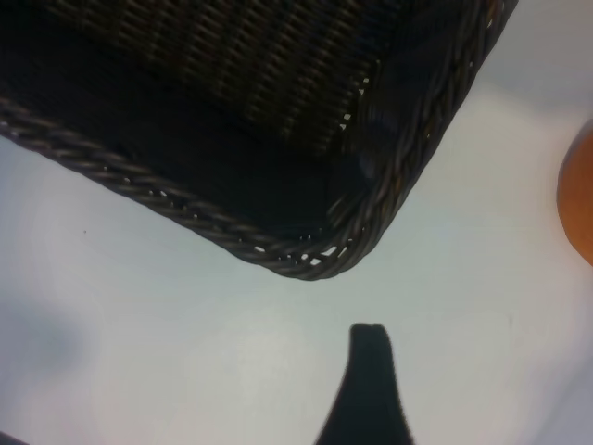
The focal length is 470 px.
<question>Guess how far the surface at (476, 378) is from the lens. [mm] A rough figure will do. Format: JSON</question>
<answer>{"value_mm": 309}</answer>
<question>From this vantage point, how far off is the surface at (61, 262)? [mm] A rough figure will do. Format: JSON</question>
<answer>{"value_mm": 323}</answer>
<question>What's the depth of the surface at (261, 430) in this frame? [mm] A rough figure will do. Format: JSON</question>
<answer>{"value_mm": 319}</answer>
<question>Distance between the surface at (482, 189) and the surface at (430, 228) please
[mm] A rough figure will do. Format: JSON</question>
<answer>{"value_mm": 40}</answer>
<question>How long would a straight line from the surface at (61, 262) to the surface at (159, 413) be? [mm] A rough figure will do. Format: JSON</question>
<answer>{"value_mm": 121}</answer>
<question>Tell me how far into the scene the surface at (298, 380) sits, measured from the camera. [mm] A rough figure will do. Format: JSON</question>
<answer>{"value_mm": 318}</answer>
